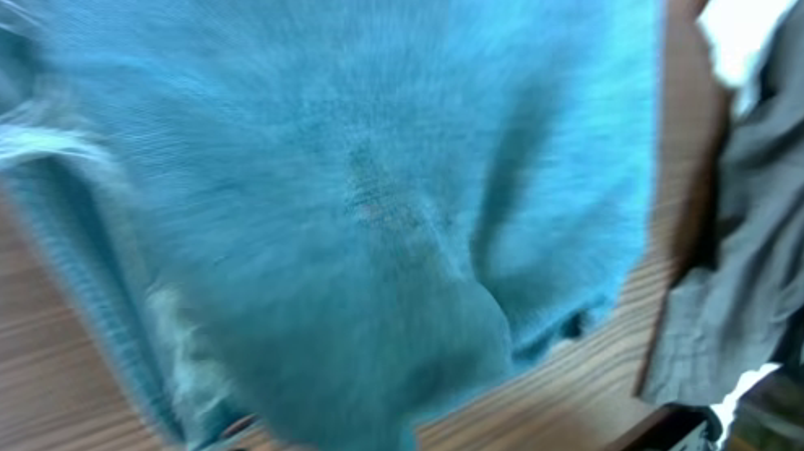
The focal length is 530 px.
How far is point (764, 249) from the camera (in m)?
0.435
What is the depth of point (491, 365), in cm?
19.7
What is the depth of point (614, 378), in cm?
40.9
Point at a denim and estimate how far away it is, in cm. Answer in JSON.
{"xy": [330, 201], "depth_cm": 16.3}
